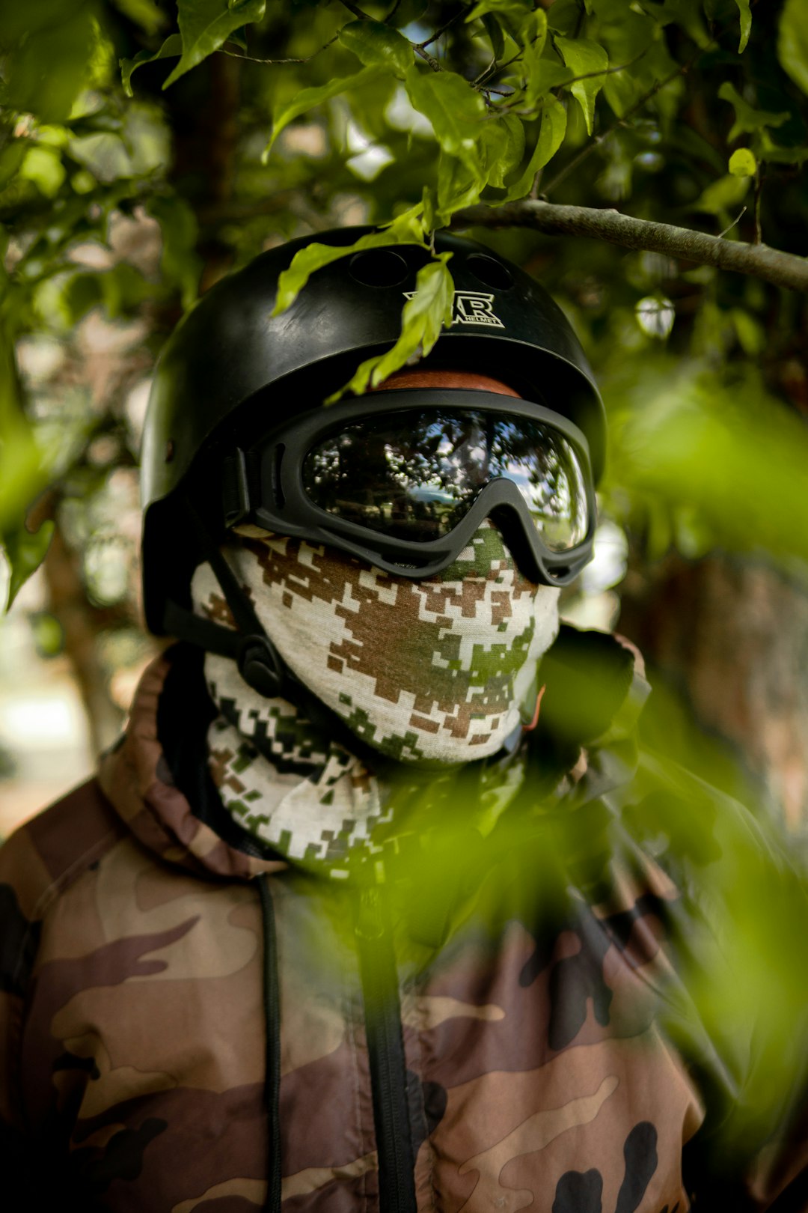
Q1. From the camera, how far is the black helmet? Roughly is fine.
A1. 50 centimetres

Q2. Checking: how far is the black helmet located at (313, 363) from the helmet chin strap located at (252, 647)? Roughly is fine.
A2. 15 centimetres

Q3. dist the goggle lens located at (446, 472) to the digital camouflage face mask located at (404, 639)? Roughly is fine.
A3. 9 centimetres

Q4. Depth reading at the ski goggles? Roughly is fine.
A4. 49 centimetres

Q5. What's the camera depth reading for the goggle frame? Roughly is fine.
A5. 49 centimetres

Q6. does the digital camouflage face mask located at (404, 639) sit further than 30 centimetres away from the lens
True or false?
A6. true

